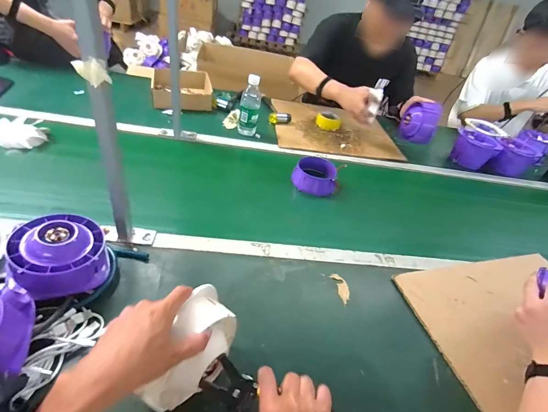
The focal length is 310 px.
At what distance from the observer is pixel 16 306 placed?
412mm

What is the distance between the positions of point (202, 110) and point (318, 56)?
49.8cm

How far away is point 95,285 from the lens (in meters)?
0.502

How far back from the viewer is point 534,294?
1.644 feet

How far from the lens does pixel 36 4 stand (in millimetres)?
1065

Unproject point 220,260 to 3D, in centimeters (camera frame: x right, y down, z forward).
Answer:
(-10.3, 10.7, 60.9)

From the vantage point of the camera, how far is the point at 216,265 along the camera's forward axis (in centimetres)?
59.7

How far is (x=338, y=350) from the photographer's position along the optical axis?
1.703 feet

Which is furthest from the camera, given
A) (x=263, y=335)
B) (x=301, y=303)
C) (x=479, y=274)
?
(x=479, y=274)

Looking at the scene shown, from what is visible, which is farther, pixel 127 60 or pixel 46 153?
pixel 127 60

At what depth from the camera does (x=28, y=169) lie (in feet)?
2.589

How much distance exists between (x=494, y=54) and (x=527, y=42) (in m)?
0.124

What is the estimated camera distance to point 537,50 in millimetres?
1200

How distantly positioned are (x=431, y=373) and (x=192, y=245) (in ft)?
1.579

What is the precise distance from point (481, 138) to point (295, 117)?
65.7cm

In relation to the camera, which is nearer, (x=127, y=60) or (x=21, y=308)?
(x=21, y=308)

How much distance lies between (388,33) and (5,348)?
1313 mm

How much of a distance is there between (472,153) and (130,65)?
2247 mm

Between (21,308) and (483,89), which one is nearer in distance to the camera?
(21,308)

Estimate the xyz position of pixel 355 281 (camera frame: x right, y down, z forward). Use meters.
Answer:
(0.165, 0.154, 0.635)

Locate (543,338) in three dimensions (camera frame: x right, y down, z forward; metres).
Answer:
(0.408, 0.201, 0.473)

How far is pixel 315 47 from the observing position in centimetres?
119.3

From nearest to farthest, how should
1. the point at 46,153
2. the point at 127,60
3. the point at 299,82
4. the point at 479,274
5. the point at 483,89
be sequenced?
the point at 479,274
the point at 46,153
the point at 299,82
the point at 483,89
the point at 127,60
